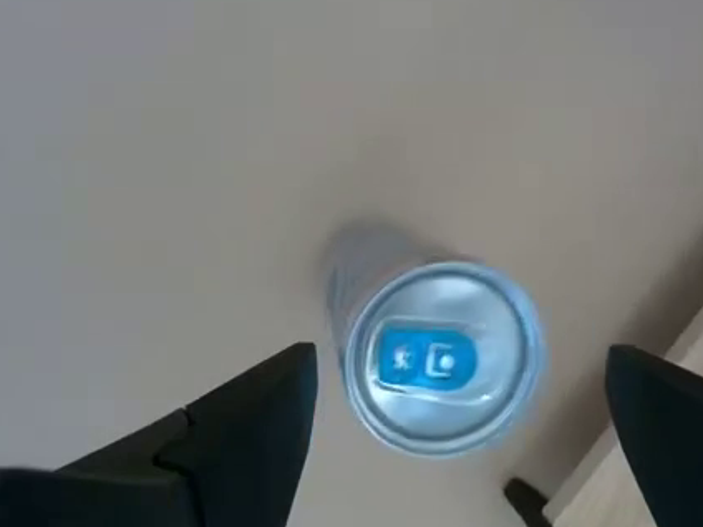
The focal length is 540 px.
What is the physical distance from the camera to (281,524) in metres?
0.091

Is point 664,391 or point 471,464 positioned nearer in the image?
point 664,391

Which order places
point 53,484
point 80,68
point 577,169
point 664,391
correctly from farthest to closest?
point 577,169, point 80,68, point 664,391, point 53,484

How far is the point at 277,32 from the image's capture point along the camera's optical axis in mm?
245

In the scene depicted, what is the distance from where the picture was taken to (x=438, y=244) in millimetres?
266

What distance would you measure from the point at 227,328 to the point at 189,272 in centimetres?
3.1

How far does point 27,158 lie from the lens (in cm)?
23.9

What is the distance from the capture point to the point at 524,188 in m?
0.268

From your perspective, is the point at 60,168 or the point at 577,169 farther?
the point at 577,169

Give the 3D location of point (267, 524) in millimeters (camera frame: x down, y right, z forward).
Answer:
(40, -13, 84)

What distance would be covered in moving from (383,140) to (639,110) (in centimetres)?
13.9

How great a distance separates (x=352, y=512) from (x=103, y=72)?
0.782ft

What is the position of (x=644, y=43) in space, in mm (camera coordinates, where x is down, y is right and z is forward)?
(-115, 153, 265)

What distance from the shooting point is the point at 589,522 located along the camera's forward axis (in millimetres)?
246

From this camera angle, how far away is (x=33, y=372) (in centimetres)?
25.0

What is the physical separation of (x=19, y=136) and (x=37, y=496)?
23.7cm

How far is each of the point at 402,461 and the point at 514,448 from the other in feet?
0.210

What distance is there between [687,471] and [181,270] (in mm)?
221

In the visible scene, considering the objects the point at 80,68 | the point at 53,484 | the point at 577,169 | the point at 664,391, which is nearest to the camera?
the point at 53,484

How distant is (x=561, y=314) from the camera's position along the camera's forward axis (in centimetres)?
28.0

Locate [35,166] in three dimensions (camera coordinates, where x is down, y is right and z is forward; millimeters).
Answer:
(-40, -130, 240)

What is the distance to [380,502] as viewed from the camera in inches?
11.05
